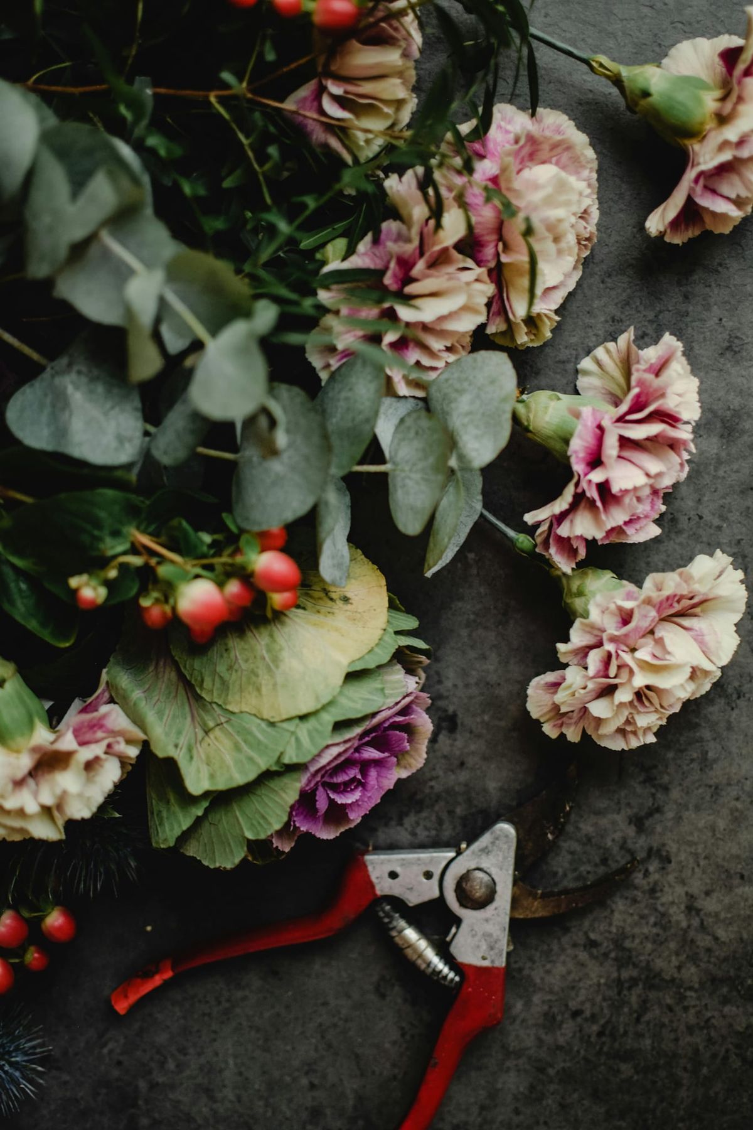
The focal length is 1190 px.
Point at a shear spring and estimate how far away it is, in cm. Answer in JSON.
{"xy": [416, 946], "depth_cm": 32.9}
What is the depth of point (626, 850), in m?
0.348
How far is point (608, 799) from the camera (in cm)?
34.7
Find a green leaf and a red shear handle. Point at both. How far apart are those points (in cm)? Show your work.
Green leaf: pixel (290, 648), depth ≈ 28.7 cm
Red shear handle: pixel (258, 937), depth ≈ 33.0 cm
Offset in the image plane ≈ 8.4 cm
Depth offset = 33.0 − 28.7 = 4.3 cm
Total distance = √(offset in the image plane² + depth offset²) = √(8.4² + 4.3²) = 9.4 cm
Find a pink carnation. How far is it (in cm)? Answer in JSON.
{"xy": [622, 449], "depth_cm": 30.3}
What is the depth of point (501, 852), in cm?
33.0
